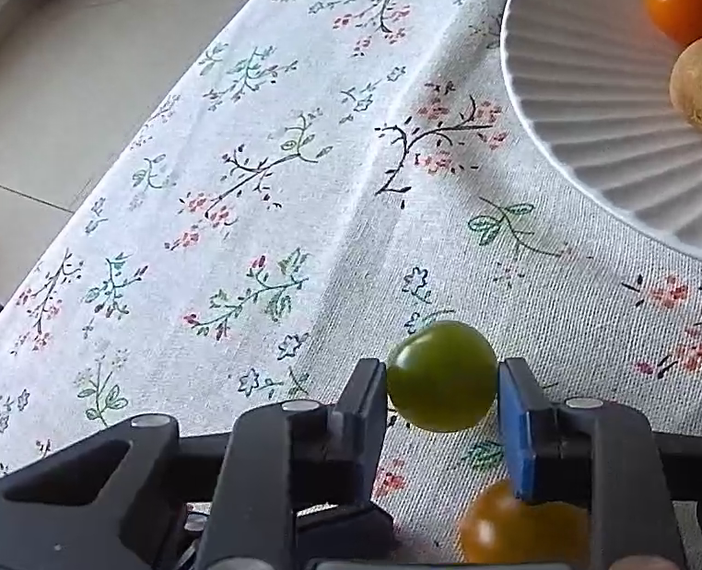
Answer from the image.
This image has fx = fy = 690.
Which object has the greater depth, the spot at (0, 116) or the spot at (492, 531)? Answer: I think the spot at (0, 116).
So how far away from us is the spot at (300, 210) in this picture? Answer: It's about 25.1 centimeters away.
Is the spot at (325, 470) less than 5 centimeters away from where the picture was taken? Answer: nope
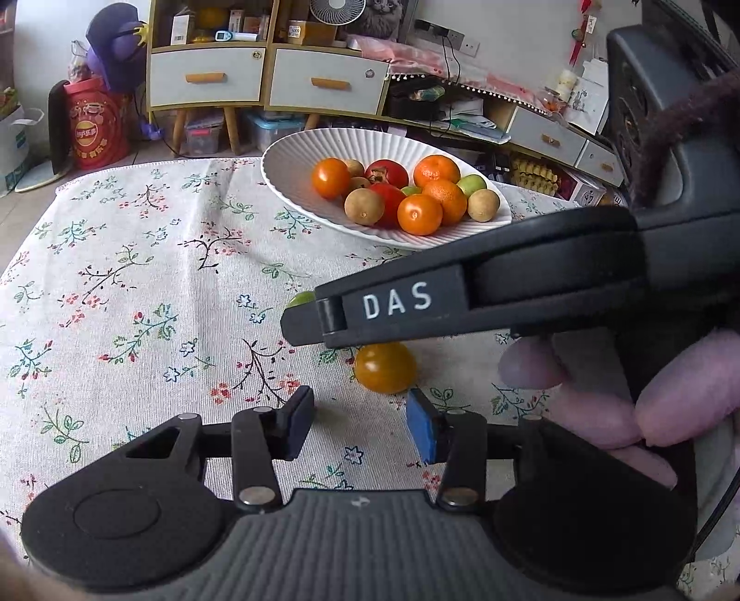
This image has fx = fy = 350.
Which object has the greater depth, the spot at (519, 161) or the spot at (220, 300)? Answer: I think the spot at (519, 161).
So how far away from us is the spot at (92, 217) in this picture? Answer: It's about 22.0 centimeters away.
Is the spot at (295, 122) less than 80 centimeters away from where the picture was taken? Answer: nope
